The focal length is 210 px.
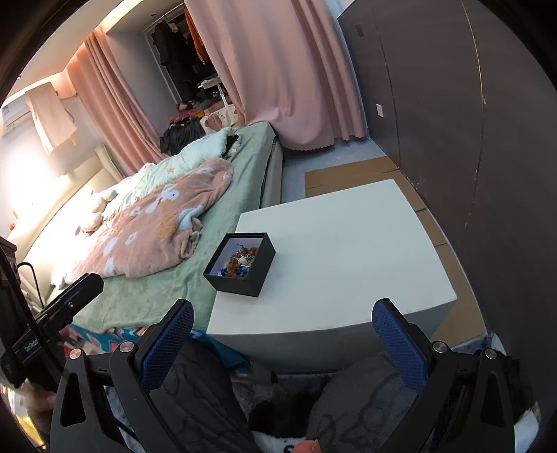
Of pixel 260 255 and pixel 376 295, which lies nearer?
pixel 376 295

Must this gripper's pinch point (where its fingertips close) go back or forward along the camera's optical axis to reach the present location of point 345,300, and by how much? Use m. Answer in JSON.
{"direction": "forward", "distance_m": 0.190}

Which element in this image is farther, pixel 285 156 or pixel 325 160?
pixel 285 156

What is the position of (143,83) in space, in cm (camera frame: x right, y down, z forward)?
(-153.7, -173.4, 152.3)

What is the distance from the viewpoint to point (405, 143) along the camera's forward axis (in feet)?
3.227

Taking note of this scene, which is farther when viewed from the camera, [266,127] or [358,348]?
[266,127]

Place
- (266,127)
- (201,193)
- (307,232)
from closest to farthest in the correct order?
1. (307,232)
2. (201,193)
3. (266,127)

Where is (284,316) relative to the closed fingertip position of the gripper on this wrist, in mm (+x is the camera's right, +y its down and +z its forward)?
(4, 89, 207)

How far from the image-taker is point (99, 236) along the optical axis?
3.409 ft

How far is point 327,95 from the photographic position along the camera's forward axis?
1382 millimetres

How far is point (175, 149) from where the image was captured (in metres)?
1.824

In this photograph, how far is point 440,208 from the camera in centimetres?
79.1

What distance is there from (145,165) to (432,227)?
1945 mm

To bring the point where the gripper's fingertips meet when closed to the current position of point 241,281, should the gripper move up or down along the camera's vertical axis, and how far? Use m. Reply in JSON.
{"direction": "down", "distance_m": 0.033}

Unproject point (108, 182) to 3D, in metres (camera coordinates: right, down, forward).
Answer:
(-1.984, -0.662, 1.790)

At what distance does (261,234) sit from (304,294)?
146 millimetres

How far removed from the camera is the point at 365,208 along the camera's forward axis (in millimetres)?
451

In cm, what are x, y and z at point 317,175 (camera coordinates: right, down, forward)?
(25.7, -46.2, 148.4)

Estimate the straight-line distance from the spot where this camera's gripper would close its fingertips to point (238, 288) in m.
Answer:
0.267

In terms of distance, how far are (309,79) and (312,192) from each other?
2.928ft

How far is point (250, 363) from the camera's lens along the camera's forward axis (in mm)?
449

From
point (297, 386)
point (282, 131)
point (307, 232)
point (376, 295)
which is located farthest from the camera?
point (282, 131)

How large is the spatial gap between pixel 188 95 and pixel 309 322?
95.40 inches

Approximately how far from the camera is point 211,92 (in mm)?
2343

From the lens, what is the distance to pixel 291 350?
14.75 inches

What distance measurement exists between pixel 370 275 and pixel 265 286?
0.192 metres

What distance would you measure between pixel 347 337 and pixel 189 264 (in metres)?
0.419
